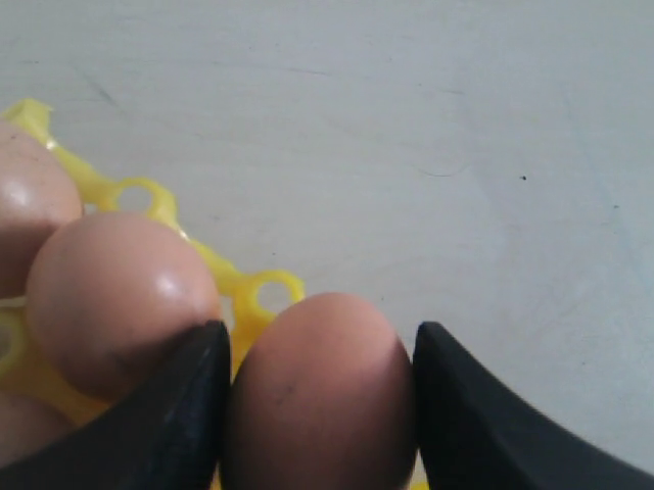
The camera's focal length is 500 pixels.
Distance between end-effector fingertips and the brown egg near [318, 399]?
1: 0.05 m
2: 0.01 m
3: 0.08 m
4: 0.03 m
4
